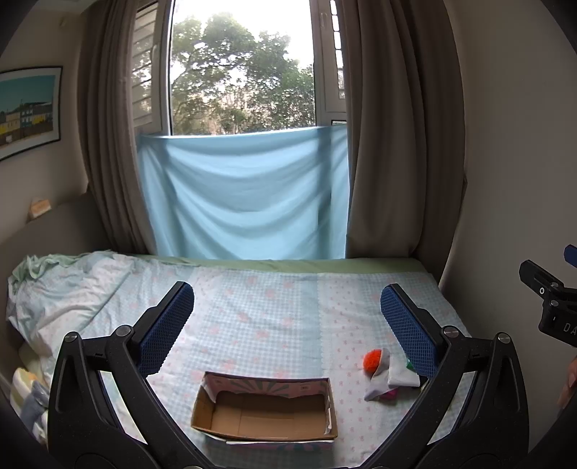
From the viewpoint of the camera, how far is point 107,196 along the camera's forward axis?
39.40 inches

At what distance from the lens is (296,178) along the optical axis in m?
1.152

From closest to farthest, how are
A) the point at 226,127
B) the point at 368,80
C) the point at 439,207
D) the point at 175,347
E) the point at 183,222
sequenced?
1. the point at 175,347
2. the point at 368,80
3. the point at 439,207
4. the point at 226,127
5. the point at 183,222

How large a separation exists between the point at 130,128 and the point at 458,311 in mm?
1947

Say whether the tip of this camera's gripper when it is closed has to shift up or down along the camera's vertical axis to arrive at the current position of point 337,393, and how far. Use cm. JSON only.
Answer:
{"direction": "down", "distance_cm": 44.0}

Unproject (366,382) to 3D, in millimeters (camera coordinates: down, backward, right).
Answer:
(461, -480, 222)

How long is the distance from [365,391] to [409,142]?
0.899 metres

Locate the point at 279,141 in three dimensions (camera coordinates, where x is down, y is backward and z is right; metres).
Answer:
(-0.407, -1.088, -0.049)

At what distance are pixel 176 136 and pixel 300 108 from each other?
0.719 m

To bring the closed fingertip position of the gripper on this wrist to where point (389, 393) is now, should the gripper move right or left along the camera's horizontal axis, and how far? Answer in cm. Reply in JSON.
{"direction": "right", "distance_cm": 26.3}

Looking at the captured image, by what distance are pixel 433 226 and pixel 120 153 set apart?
1.669m

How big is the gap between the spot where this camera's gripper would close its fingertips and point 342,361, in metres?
0.606

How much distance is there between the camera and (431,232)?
0.943m

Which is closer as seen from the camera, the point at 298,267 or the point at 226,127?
the point at 298,267

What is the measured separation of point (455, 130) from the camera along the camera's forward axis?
732mm

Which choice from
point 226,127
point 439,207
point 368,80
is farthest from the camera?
point 226,127

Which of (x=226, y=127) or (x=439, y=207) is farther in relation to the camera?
(x=226, y=127)

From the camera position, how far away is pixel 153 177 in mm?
1194

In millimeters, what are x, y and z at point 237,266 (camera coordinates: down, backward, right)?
(220, -1043, -249)

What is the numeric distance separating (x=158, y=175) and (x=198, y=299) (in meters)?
0.824

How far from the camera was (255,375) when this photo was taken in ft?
1.748

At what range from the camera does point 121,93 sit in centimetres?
79.2

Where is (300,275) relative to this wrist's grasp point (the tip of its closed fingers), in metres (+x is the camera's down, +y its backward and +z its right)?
(0.205, -0.831, 0.053)

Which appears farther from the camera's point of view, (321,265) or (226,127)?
(226,127)

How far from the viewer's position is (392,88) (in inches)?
28.23

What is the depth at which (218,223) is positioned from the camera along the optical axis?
1283 mm

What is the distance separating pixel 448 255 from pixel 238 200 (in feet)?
3.889
